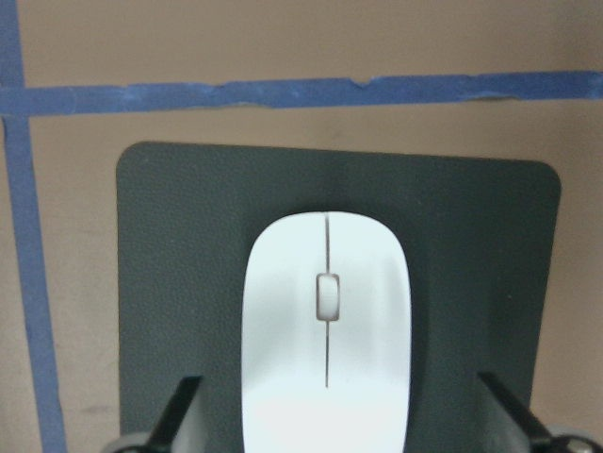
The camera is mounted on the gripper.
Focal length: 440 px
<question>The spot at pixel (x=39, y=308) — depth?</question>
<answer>16.6 cm</answer>
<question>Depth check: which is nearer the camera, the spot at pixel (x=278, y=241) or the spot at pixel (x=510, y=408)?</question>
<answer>The spot at pixel (x=510, y=408)</answer>
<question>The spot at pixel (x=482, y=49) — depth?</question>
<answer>15.7 cm</answer>
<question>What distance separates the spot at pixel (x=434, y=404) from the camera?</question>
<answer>17.5 cm</answer>
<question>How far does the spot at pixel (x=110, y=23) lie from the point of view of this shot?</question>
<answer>15.3 cm</answer>
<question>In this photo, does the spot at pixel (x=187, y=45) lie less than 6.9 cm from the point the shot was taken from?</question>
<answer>No</answer>
